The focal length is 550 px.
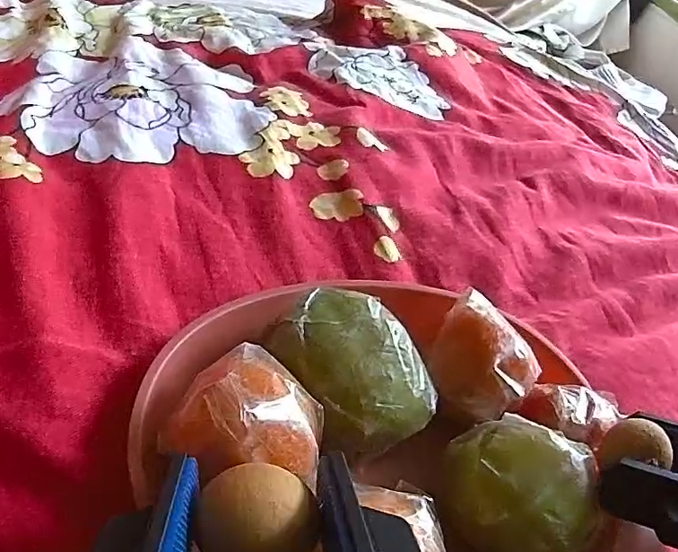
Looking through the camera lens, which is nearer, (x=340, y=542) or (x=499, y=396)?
(x=340, y=542)

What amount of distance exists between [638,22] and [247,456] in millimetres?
2098

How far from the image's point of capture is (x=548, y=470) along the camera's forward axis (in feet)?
0.44

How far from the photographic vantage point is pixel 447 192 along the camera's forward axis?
0.28m

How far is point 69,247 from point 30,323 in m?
0.04

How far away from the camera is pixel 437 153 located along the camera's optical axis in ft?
0.98

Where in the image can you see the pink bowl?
(184,350)

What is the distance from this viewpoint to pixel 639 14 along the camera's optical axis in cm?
160.5

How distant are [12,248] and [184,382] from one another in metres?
0.08

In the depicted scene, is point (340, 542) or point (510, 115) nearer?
point (340, 542)

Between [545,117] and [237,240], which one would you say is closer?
[237,240]

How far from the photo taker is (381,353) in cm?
15.3

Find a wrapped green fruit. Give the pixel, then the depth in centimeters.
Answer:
[520,498], 13.1 centimeters

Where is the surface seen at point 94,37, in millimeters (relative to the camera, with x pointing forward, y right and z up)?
(346, -168, 178)

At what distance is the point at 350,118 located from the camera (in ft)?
0.98

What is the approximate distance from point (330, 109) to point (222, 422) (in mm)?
231

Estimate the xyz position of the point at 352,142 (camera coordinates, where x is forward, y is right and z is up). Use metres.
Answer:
(0.278, 0.008, 0.068)

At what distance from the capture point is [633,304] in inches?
10.09

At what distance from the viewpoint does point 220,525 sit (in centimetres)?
9.9
